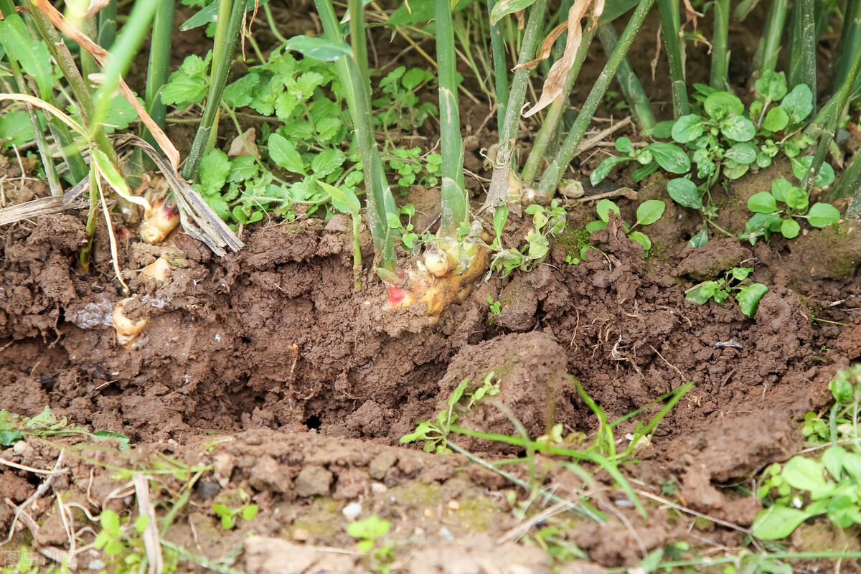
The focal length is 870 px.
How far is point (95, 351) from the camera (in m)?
0.830
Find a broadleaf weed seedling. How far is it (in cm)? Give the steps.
Location: (451, 415)
Opposite edges: (402, 443), (494, 374)
Apparent size = √((494 - 402)² + (443 - 374)²) = 115 px
Physical size ≈ 9.7 cm
Depth = focal length · physical size / apparent size = 870 · 9.7 / 115 = 73.4 cm
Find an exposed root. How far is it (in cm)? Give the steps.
Location: (438, 285)
Opposite edges: (388, 305), (486, 261)
Apparent size = √((486 - 388)² + (305 - 261)²) = 107 px
Physical size ≈ 10.0 cm
Depth = focal length · physical size / apparent size = 870 · 10.0 / 107 = 81.3 cm
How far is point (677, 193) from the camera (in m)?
0.843
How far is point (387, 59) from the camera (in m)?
1.005
